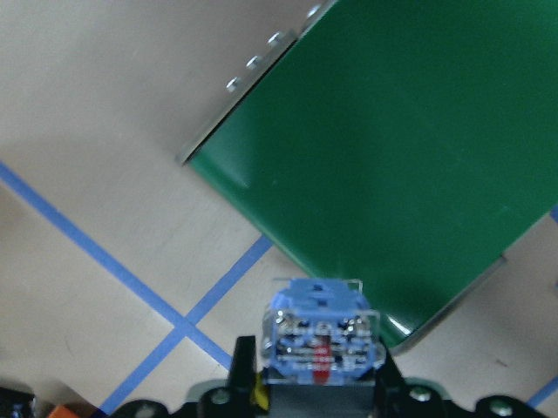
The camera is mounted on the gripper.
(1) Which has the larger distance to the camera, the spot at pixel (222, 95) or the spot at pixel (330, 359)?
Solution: the spot at pixel (222, 95)
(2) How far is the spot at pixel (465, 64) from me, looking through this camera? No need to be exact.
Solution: 19 cm
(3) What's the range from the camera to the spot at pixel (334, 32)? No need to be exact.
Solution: 18 cm
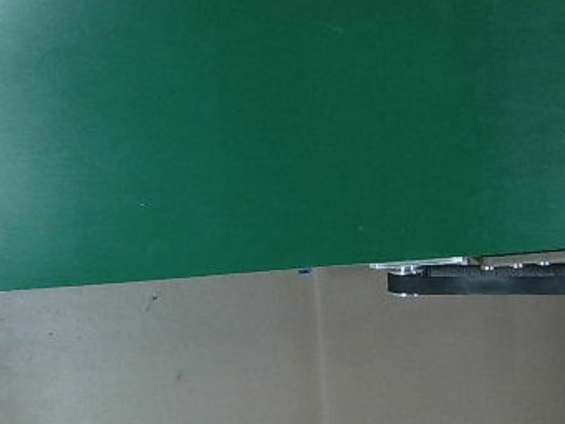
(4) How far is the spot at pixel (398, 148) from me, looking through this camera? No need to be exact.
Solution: 38 cm
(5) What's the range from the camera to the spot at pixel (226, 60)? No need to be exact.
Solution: 37 cm
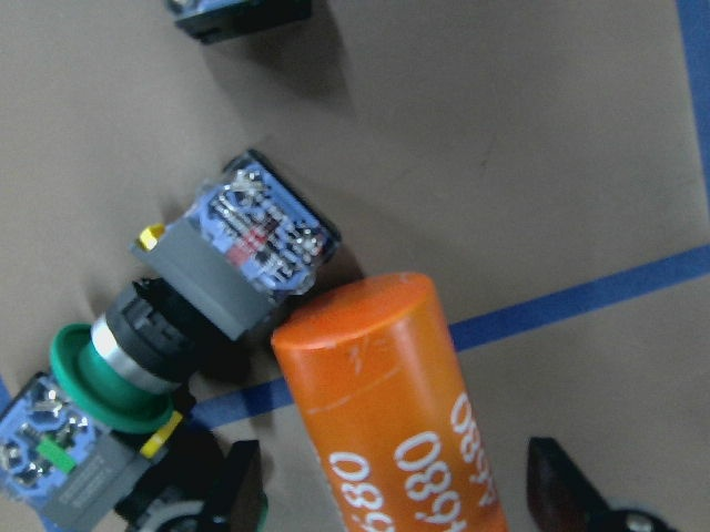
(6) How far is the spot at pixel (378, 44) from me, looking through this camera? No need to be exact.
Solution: 15 cm
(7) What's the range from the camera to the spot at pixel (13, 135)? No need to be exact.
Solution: 15 cm
